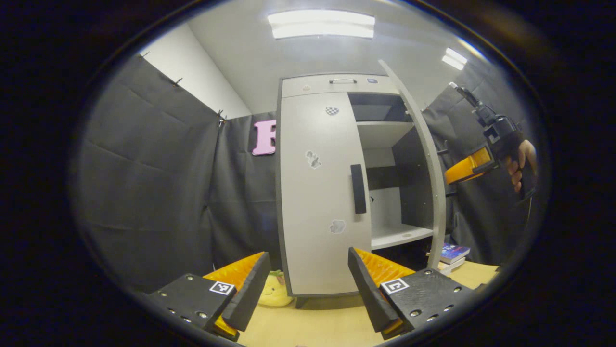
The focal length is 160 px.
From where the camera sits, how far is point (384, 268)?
89mm

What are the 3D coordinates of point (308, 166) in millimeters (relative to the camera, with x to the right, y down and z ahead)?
(5, -31, 454)

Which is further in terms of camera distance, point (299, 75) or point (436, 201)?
point (299, 75)

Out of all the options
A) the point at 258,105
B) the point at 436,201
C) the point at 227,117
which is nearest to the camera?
the point at 436,201

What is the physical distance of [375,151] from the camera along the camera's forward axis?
2.443 ft

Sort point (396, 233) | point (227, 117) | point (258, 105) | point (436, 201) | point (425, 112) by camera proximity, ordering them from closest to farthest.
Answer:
point (436, 201)
point (396, 233)
point (425, 112)
point (227, 117)
point (258, 105)

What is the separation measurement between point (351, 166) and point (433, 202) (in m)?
0.353

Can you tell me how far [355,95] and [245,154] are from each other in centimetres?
87.6

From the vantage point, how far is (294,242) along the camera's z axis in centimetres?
41.6

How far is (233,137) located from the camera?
1110mm

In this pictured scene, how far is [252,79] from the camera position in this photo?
1.718m

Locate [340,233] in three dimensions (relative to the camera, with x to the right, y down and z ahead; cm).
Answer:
(9.6, 18.7, 40.1)

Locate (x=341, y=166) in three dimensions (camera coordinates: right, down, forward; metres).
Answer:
(0.103, -0.031, 0.437)

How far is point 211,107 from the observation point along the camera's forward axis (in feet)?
4.381

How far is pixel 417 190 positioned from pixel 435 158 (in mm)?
205

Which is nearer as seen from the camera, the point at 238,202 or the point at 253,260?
the point at 253,260

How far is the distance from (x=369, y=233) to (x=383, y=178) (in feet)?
1.414

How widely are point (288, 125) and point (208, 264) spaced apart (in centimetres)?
110.6

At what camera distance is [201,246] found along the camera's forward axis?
74.5 centimetres

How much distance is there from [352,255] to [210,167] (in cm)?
117.8

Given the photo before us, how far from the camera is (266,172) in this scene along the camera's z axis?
103.5cm

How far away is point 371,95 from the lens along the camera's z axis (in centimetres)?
51.0

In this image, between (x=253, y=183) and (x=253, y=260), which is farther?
(x=253, y=183)
